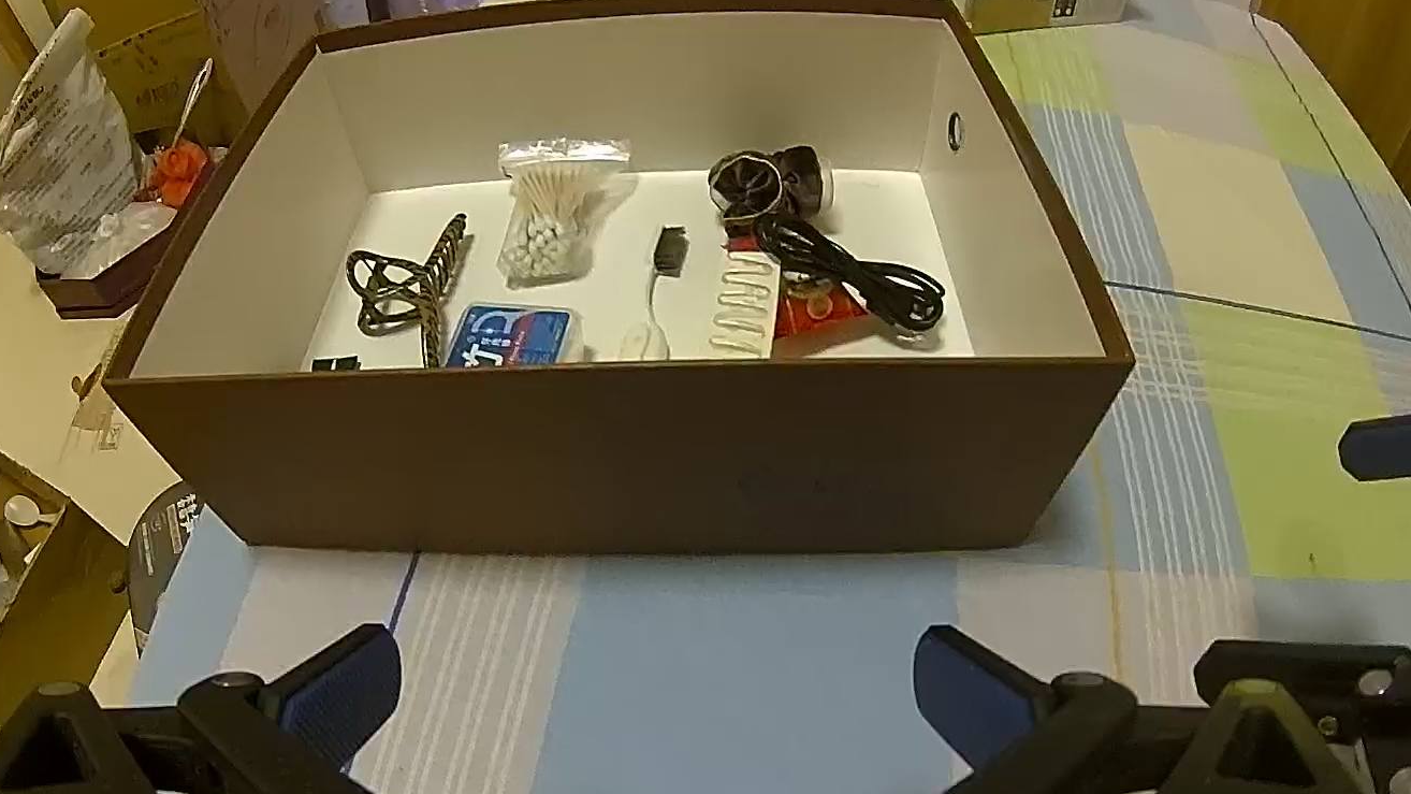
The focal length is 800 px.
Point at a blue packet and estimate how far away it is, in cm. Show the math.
Location: (513, 335)
Endpoints: (453, 336), (576, 336)
Apparent size = 576 − 453 = 123 px
Real size ≈ 5.6 cm
Depth = focal length × real size / apparent size = 800 × 5.6 / 123 = 36.4 cm
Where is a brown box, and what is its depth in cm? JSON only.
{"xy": [610, 453], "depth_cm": 25.7}
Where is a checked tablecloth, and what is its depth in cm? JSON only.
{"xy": [707, 668], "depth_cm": 29.0}
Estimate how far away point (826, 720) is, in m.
0.275
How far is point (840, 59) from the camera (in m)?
0.382
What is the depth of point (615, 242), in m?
0.422
